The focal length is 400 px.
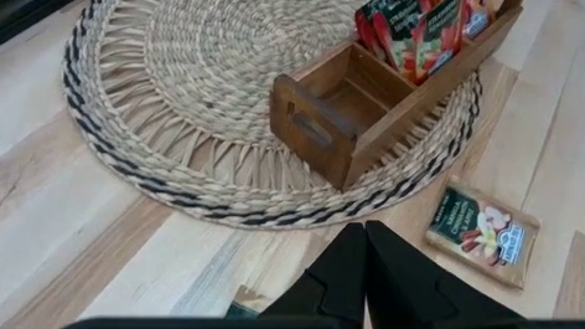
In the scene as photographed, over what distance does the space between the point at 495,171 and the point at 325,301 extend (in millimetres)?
301

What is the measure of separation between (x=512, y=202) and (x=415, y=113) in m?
0.10

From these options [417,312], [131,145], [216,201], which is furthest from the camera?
[131,145]

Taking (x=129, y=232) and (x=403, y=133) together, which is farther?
(x=403, y=133)

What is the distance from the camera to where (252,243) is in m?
0.28

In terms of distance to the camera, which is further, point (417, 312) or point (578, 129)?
point (578, 129)

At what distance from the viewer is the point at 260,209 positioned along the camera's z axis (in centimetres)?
28.8

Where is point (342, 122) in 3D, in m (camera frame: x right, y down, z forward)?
(0.032, -0.026, 0.251)

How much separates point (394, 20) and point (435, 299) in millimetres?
278

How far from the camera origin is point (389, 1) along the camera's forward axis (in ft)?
1.00

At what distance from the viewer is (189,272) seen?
0.873 feet

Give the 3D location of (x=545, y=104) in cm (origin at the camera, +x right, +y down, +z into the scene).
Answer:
(24.0, -5.7, 35.9)

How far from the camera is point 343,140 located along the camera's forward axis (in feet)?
0.83

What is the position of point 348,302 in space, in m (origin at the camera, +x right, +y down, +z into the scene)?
(0.009, 0.022, 0.063)

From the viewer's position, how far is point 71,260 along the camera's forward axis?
268 millimetres

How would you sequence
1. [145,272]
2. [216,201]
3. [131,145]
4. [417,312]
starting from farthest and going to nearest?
1. [131,145]
2. [216,201]
3. [145,272]
4. [417,312]

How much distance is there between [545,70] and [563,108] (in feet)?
0.17

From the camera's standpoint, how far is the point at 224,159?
31.2 centimetres

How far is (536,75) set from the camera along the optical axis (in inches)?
14.93

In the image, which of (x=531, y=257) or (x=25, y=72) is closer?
(x=531, y=257)

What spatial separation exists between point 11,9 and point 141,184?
0.687ft

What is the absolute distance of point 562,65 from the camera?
39.0 centimetres

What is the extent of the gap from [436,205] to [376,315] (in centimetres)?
23.2
